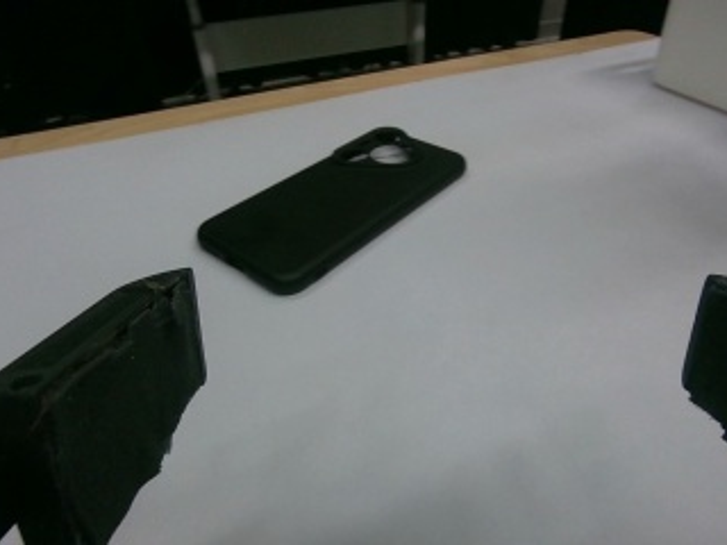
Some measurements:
what depth is point (280, 69) at
Use inches.
Depth: 69.7 in.
Tell me which of point (98, 162) and point (532, 359) sits nearer to the lens.
That's point (532, 359).
Please compare point (498, 82) and point (219, 53) and say which is nearer to the camera.
Point (498, 82), it seems.
i need the depth for point (37, 126)
Use inches.
Depth: 66.7 in.
Guess how far point (694, 294) is from the lens. Use inches.
About 8.9 in from the camera.
